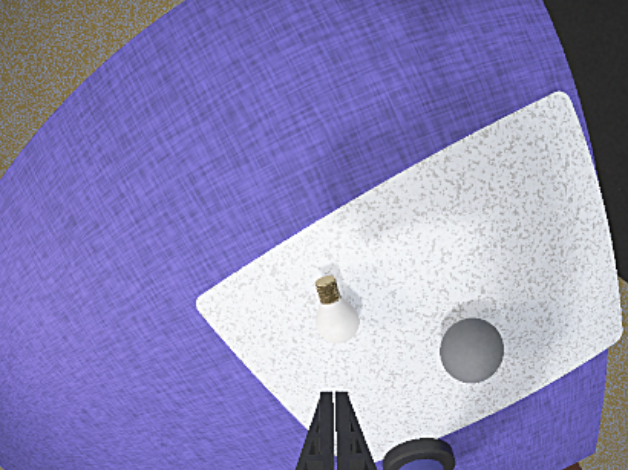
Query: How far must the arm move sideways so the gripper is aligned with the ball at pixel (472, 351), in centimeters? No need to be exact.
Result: right by 11 cm
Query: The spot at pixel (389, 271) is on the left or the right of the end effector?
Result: right
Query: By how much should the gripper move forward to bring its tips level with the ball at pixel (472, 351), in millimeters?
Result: around 90 mm
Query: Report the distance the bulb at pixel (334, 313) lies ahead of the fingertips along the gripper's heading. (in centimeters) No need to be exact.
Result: around 12 cm
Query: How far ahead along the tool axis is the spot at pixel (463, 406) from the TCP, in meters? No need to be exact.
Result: around 0.14 m
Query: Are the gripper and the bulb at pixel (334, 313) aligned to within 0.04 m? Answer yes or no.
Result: yes
